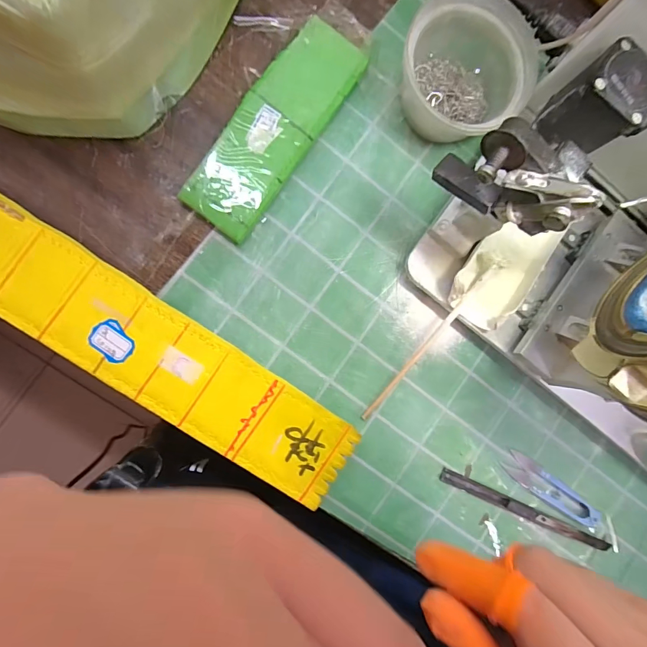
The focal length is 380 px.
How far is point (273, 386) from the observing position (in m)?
0.279

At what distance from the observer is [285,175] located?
30.1cm

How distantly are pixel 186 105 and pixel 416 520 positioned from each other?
38.1 centimetres

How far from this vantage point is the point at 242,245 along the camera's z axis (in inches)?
11.92

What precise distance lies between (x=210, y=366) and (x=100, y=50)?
0.640ft

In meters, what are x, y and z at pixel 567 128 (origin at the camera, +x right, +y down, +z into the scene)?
(0.164, -0.130, 0.266)

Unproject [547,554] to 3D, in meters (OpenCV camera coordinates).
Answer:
(0.102, 0.106, 0.169)

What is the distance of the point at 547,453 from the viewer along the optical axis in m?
0.339

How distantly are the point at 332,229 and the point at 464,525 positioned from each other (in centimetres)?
27.6

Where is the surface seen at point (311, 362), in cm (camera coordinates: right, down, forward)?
(-1.0, 3.2, 30.8)

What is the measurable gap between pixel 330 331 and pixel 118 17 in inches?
9.09

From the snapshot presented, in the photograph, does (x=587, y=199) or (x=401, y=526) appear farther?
(x=401, y=526)

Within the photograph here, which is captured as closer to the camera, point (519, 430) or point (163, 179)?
point (163, 179)

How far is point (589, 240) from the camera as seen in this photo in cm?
31.4

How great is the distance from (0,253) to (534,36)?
41.6 cm

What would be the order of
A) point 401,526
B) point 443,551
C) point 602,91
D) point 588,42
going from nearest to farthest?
point 443,551 → point 602,91 → point 588,42 → point 401,526

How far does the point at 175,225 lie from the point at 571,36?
318 millimetres

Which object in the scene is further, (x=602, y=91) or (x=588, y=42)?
(x=588, y=42)

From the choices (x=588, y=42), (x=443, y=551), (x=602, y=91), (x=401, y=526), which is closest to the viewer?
(x=443, y=551)

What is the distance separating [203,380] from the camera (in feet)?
0.887

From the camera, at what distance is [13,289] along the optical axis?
0.259 metres

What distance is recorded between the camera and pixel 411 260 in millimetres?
306

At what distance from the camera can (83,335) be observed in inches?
10.20
